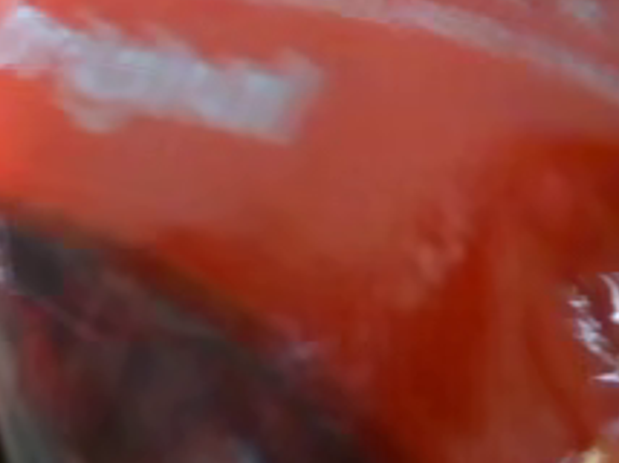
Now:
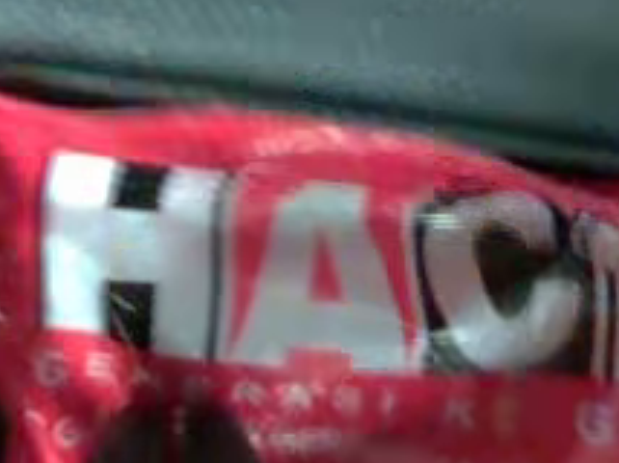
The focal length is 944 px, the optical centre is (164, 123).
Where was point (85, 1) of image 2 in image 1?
out of view
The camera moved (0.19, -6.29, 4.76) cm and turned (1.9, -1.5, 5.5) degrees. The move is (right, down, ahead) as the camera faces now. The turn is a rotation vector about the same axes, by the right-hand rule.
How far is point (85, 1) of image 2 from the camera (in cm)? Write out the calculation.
Same point in image 1: out of view, so can't triangulate
Estimated depth ≈ 6.0 cm
